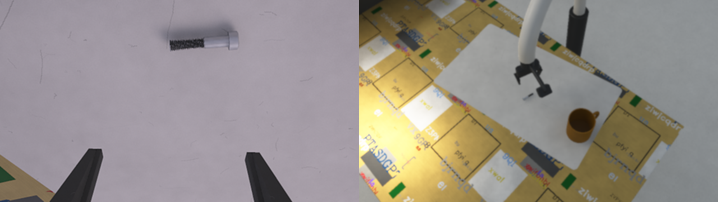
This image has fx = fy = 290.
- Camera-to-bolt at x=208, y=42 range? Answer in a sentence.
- Seen from the camera, the bolt at x=208, y=42 lies at a depth of 18.8 cm.
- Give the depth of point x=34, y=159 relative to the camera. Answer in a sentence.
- From the viewpoint of this photo, point x=34, y=159 is 28.2 cm away.
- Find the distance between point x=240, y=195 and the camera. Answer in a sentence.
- The camera sees point x=240, y=195 at a depth of 31.9 cm.
